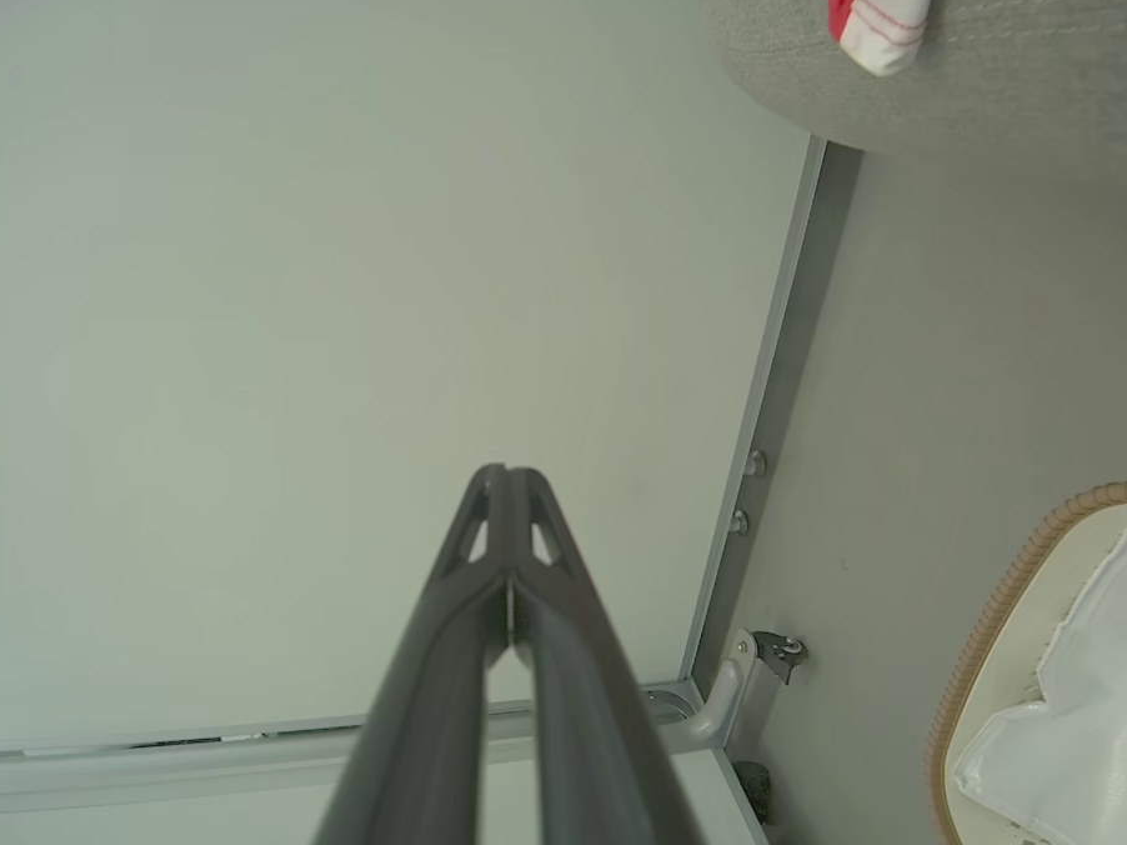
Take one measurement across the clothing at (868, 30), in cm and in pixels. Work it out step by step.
True size ≈ 2.9 cm
Opposite edges: (830, 30), (923, 30)
Size in pixels = 923 - 830 = 93 px
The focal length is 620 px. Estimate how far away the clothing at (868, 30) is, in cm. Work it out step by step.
Depth = focal length × true size / size in pixels = 620 × 2.9 / 93 = 19.3 cm
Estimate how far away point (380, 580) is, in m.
0.869
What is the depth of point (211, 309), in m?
0.660
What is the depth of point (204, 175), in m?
0.599
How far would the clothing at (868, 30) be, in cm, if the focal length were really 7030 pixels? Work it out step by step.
Depth = focal length × true size / size in pixels = 7030 × 2.9 / 93 = 219.2 cm
